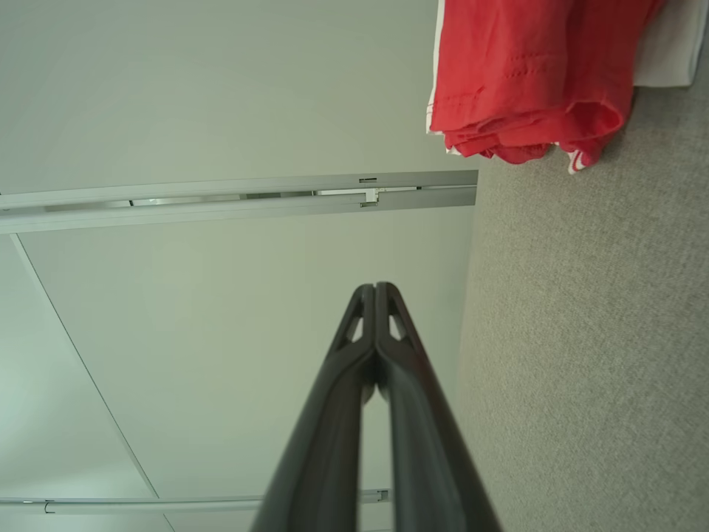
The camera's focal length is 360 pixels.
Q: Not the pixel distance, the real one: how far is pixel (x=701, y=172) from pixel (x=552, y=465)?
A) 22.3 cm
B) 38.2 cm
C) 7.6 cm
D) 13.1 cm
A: A
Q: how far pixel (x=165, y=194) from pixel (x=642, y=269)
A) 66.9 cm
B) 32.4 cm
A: A
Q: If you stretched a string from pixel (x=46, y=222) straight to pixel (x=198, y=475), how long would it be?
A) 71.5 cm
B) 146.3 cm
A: A
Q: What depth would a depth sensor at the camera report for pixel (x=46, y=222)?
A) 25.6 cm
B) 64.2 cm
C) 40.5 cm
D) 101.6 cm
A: B
